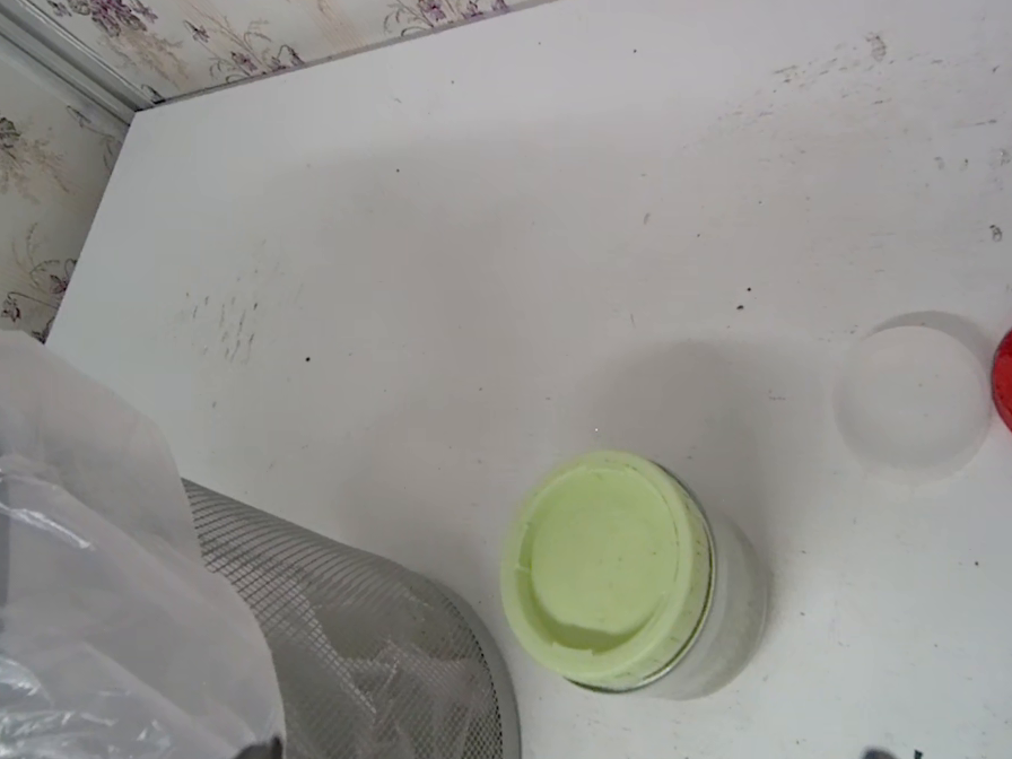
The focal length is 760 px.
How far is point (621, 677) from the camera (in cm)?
26.6
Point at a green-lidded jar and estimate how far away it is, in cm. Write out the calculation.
Position in the image: (631, 587)
Endpoints: (557, 672), (699, 505)
Size in the image = √((699 - 557)² + (672 - 505)²) = 219 px
True size ≈ 7.5 cm
Distance = focal length × true size / size in the image = 760 × 7.5 / 219 = 26.0 cm
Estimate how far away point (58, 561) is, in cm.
17.8
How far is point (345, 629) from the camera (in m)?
0.314
